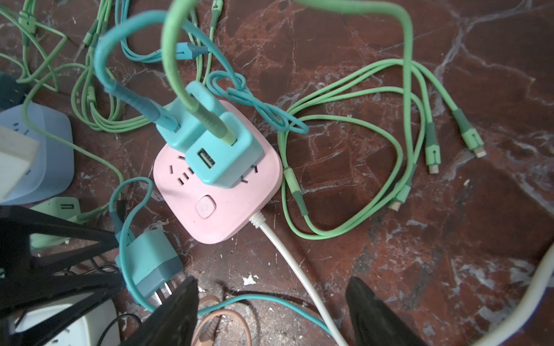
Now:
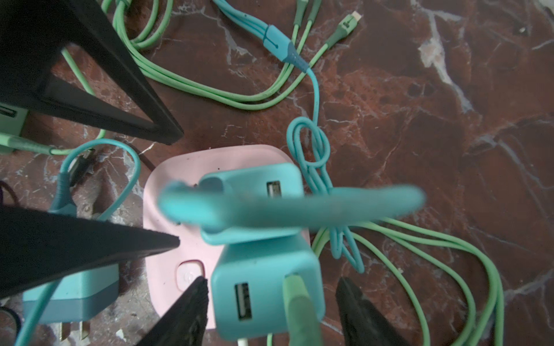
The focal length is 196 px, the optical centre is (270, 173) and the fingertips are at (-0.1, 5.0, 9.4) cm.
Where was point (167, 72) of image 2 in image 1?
[135, 118]
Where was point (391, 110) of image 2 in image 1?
[277, 28]
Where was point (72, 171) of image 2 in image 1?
[116, 208]
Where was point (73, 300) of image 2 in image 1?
[153, 271]
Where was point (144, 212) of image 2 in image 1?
[161, 192]
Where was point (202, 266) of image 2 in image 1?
[209, 196]
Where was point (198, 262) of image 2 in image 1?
[206, 196]
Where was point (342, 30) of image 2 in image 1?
[216, 11]
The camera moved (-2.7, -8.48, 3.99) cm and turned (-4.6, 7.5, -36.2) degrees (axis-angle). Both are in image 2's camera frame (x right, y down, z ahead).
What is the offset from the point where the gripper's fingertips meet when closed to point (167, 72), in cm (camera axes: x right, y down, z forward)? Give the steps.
Match in image 1: (135, 118)
Lens distortion: small
Corrected for the turn = (135, 118) rotated by (4.6, -7.5, 36.2) degrees = (163, 7)
Disparity in y = 7 − 72 = -65 px
Pixels from centre = 7 − 173 = -166 px
Depth = (focal length × move down − pixels from centre × move ahead) / disparity = (196 × (-8.48) − (-166) × 3.99) / (-65) = (-1662.08 − (-662.34)) / (-65) = -999.74 / (-65) = 15.4 cm
Right of the camera ≈ -8.1 cm
Down from the camera ≈ -7.5 cm
From the fingertips = (right, down, depth) − fingertips = (-8.1, -7.5, 15.4) − (-0.1, 5.0, 9.4) = (-8.0, -12.5, 6.0) cm
Between the fingers? no
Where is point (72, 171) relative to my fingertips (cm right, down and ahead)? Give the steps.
Match in image 1: (116, 208)
Lens distortion: small
Corrected for the turn = (116, 208) rotated by (4.6, -7.5, 36.2) degrees = (85, 77)
Disparity in y = 77 − 171 = -94 px
Pixels from centre = 77 − 173 = -96 px
Depth = (focal length × move down − pixels from centre × move ahead) / disparity = (196 × (-8.48) − (-96) × 3.99) / (-94) = (-1662.08 − (-383.04)) / (-94) = -1279.04 / (-94) = 13.6 cm
Right of the camera = (x − centre x) × depth / focal length = (72 − 270) × 13.6 / 196 = -13.7 cm
Down from the camera = (y − centre y) × depth / focal length = (171 − 173) × 13.6 / 196 = -0.1 cm
From the fingertips = (right, down, depth) − fingertips = (-13.7, -0.1, 13.6) − (-0.1, 5.0, 9.4) = (-13.6, -5.1, 4.2) cm
Between the fingers? no
